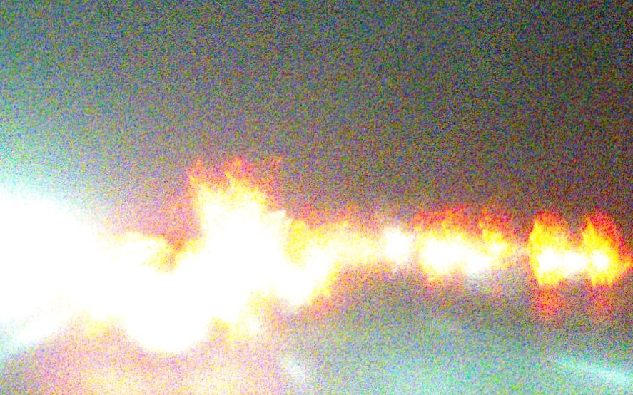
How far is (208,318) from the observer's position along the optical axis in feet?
93.6

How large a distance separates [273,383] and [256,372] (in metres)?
0.24

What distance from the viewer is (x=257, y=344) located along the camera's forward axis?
1132 inches

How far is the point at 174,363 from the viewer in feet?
93.9

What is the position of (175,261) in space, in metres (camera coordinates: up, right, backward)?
(-0.74, -1.65, -28.59)

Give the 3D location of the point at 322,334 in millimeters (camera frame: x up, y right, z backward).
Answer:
(-1602, 65, -28865)

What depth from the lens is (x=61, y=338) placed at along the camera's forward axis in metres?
28.6

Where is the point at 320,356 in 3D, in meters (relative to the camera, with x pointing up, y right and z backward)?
(-1.86, 0.05, -28.77)

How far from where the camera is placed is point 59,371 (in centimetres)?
2855

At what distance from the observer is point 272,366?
2874 centimetres

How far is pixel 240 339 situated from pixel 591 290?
45.2m

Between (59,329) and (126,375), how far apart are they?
950 mm

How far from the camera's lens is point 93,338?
2865 cm

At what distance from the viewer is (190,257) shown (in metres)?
28.8

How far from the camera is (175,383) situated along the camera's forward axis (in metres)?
28.7

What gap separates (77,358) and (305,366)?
8.83 ft

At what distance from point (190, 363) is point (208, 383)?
331 millimetres
